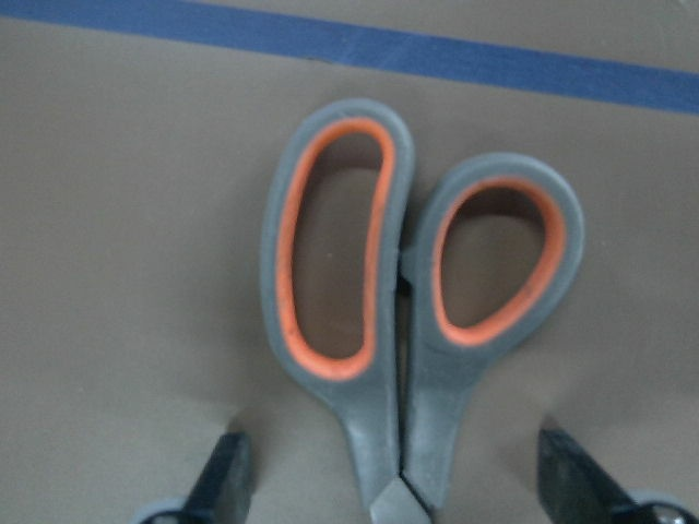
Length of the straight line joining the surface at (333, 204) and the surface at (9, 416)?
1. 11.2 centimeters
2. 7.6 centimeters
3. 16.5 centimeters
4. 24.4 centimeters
1
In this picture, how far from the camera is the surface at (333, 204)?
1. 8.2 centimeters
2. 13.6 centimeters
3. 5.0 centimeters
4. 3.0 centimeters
2
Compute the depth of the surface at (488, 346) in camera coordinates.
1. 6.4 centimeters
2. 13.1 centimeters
2
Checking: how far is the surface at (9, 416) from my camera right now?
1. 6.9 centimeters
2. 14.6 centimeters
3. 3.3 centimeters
2
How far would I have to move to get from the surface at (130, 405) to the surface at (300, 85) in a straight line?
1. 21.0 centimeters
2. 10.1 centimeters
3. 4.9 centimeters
2
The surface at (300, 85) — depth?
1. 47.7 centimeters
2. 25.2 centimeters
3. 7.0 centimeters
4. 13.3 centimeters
4
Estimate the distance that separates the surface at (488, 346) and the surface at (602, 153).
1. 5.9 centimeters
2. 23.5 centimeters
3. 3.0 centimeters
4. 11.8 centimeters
1
